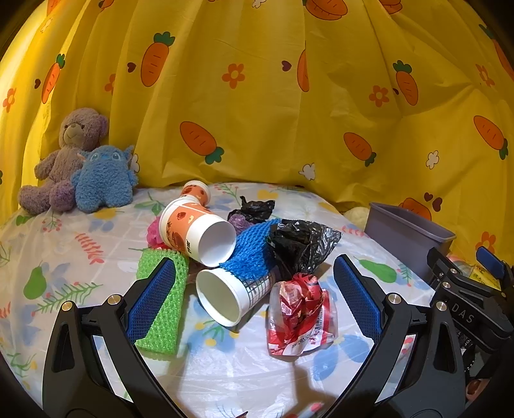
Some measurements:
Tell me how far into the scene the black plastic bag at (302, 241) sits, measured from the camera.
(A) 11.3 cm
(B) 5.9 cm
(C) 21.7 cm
C

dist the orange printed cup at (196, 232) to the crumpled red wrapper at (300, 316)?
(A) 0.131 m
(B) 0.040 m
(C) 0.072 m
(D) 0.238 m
A

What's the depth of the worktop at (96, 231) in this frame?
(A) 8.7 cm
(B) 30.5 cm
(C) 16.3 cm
B

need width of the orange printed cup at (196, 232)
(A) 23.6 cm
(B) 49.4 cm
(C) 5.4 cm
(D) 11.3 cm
C

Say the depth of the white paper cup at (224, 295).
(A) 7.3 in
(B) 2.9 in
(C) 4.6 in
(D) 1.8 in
A

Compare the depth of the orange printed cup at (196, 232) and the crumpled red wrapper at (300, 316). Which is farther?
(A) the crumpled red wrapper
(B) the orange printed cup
B

